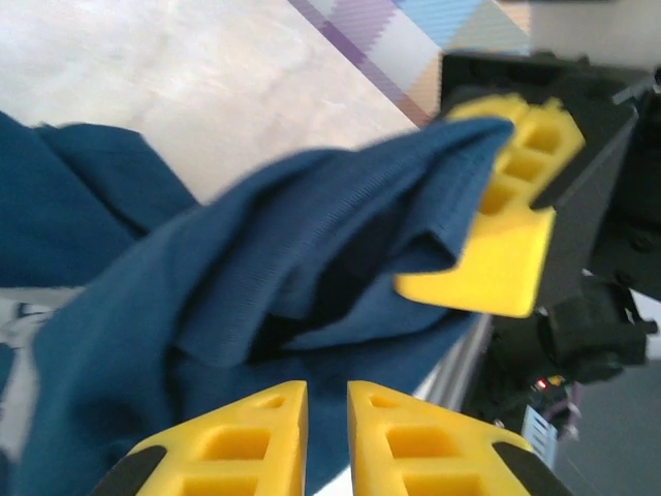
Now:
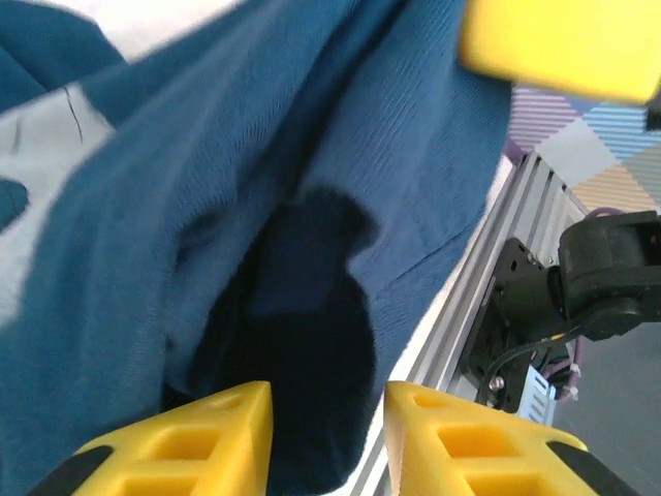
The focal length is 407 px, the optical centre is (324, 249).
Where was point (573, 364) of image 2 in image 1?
[571, 404]
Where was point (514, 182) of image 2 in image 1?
hidden
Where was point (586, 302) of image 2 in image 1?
[569, 351]
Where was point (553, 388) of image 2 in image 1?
[553, 428]
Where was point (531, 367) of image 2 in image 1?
[529, 407]
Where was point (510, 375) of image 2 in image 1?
[509, 417]
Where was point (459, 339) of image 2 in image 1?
[460, 386]
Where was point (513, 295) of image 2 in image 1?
[508, 342]
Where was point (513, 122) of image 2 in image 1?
hidden
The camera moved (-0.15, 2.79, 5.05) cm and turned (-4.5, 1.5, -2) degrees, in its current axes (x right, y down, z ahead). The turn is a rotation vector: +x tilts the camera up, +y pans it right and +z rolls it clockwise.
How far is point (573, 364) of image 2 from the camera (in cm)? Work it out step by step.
In image 1: (571, 404)
Lens distortion: small
With the camera's turn undone = (571, 404) rotated by (4.5, -1.5, 2) degrees = (546, 374)
Parallax in x = 546 - 573 = -27 px
Pixels from centre = 546 - 324 = 222 px
Depth = (focal length × move right - pixels from centre × move ahead) / parallax = (407 × (-0.15) - 222 × 5.05) / (-27) = (-61.05 - 1121.1) / (-27) = -1182.15 / (-27) = 43.8 cm
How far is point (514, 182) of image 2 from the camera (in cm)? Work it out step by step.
In image 1: hidden, so can't triangulate
Depth by eye ≈ 54.3 cm
